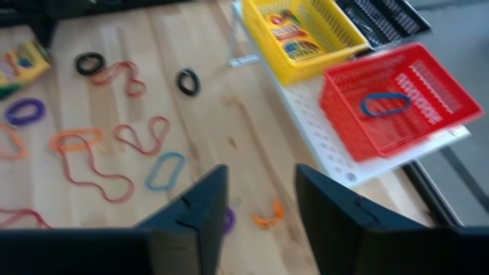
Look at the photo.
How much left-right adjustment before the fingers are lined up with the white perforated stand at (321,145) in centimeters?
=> Right by 8.1 centimetres.
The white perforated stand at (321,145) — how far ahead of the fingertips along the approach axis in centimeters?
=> 17.5 centimetres.
